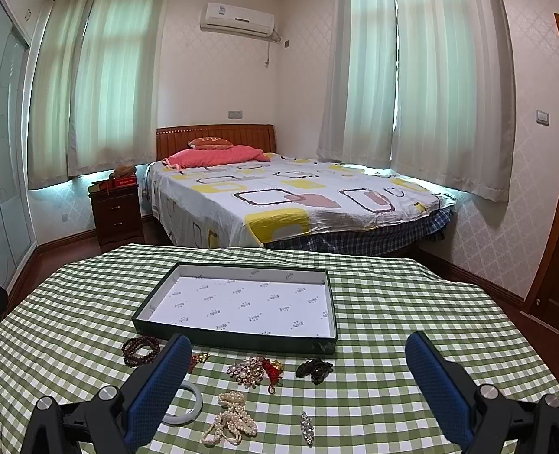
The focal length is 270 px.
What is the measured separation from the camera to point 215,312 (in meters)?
0.452

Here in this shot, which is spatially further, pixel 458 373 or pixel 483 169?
pixel 483 169

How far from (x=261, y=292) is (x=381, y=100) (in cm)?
182.7

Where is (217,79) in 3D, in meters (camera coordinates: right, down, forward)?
(-0.701, -1.652, 2.577)

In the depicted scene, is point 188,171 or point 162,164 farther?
point 162,164

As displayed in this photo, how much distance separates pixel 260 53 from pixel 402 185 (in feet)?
7.901

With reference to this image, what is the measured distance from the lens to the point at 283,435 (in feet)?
0.757

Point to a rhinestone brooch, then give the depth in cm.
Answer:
(251,370), 31.8 cm

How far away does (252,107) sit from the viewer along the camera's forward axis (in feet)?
9.587

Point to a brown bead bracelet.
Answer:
(140,350)

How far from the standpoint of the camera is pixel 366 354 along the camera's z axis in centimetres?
35.4

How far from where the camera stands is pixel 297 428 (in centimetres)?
24.0

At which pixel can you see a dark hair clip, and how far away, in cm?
[314, 369], 31.4 cm

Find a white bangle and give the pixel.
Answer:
(189, 408)

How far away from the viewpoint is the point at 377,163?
6.244ft

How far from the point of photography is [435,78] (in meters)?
1.358

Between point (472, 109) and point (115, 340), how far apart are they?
6.391 ft

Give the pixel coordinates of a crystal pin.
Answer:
(306,428)

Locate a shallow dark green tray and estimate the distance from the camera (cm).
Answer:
(236, 340), 35.9 cm

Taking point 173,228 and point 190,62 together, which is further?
point 190,62

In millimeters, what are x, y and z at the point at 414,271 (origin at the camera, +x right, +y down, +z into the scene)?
(362, 113, 639)

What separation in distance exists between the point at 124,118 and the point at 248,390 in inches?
103.41

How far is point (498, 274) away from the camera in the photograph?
1.264 meters
